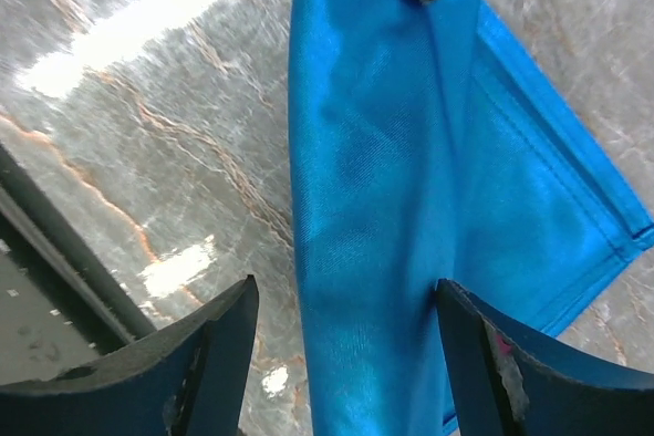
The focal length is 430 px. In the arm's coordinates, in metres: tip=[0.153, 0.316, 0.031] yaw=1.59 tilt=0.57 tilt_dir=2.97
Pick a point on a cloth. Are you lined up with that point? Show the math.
Cloth: pixel (444, 163)
Where the gripper would land: (346, 290)
Gap right in the image ≈ 0.035 m
Gap up in the image ≈ 0.041 m
Image right, in the arm's axes = (cos(yaw), sin(yaw)) = (cos(1.59), sin(1.59)) = (-0.019, 1.000)
Image up, in the arm's axes = (-sin(yaw), cos(yaw)) = (-1.000, -0.019)
Move = gap right × image right + gap up × image up = 0.035 × (-0.019, 1.000) + 0.041 × (-1.000, -0.019) = (-0.042, 0.034) m
New position = tip + move = (0.153, 0.316) + (-0.042, 0.034) = (0.111, 0.350) m
Length of the move = √((-0.042)² + 0.034²) = 0.054 m
Lined up (within 0.02 m)? 0.054 ≥ 0.02, so no
